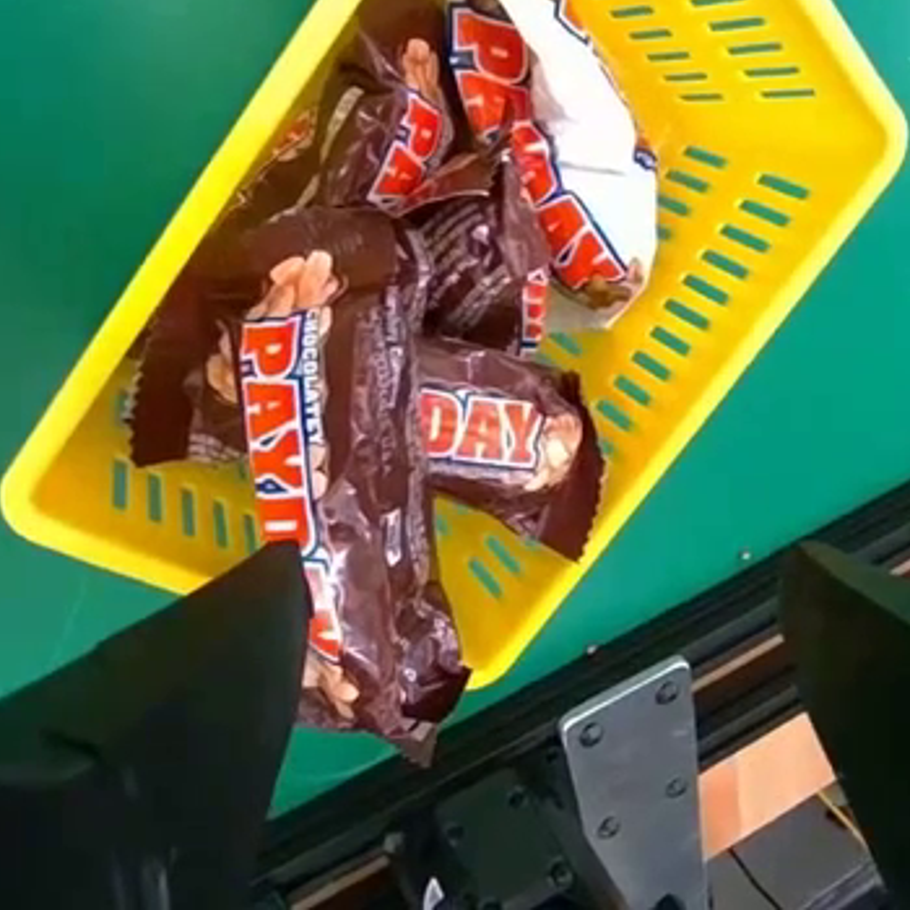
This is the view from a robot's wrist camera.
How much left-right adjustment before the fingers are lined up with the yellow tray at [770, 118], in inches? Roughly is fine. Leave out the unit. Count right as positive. +2
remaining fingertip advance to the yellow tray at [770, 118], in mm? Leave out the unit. 97
